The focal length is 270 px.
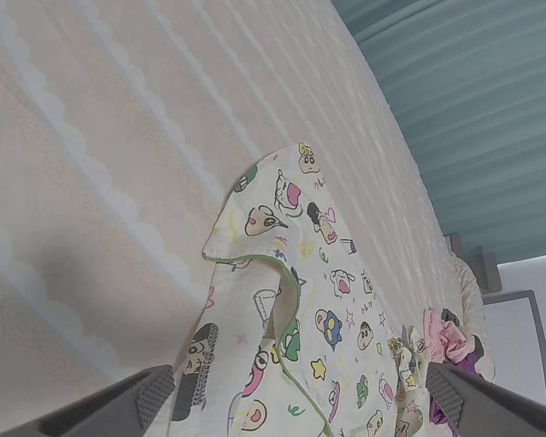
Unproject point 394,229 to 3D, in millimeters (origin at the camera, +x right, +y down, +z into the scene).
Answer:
(278, 24, 580)

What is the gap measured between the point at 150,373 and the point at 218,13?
40.7 cm

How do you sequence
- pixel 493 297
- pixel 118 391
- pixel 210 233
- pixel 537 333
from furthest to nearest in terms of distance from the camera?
1. pixel 493 297
2. pixel 537 333
3. pixel 210 233
4. pixel 118 391

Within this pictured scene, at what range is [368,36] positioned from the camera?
1112 mm

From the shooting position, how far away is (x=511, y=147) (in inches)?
43.46

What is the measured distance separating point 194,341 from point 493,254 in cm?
214.6

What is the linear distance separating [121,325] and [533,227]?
2.136 m

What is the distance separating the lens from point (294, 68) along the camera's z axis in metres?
0.425

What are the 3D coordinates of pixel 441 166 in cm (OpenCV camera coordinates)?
(95.9, -31.4, 135.6)

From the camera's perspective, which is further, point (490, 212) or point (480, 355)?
point (490, 212)

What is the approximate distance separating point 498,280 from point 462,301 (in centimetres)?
63.7

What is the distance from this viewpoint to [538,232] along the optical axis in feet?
4.242

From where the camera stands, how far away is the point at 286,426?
0.661 ft

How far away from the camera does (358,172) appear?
0.500 meters

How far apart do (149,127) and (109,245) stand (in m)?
0.100

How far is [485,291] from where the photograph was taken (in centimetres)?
142.4

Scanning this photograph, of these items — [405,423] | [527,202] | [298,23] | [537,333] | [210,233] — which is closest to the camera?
[210,233]

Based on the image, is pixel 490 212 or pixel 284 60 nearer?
pixel 284 60

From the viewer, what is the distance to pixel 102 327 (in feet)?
0.461

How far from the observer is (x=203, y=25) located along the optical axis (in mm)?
286

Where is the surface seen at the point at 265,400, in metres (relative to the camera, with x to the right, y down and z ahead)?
(-0.009, 0.151, 0.196)

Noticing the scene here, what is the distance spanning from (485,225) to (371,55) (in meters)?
1.288

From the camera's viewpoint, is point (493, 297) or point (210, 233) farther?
point (493, 297)
